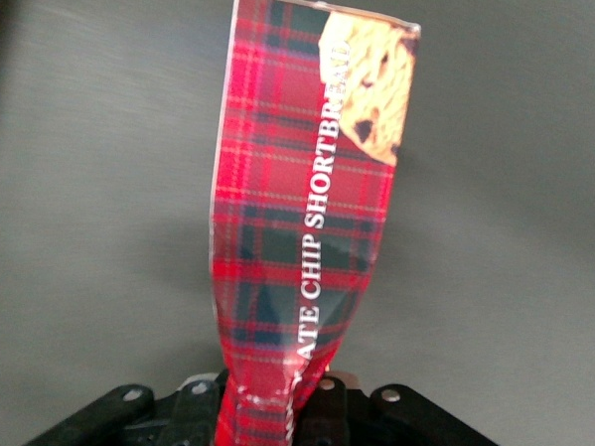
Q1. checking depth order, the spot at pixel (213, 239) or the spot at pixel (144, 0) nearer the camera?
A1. spot at pixel (213, 239)

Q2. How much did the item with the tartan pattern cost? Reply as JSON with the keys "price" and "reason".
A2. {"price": null, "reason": "I can't tell what it cost from the photo."}

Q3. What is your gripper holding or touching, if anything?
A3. A tartan shortbread package.

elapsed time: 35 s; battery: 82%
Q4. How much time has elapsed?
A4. The elapsed time is 35 s.

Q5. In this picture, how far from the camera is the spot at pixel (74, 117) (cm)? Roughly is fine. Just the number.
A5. 16

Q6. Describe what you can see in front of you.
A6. A red and dark green tartan package with white lettering and a picture of a chocolate chip biscuit rises from between my dark gripper fingers at the bottom of the view. Behind it is a plain, greyish surface with a faint brushed look.

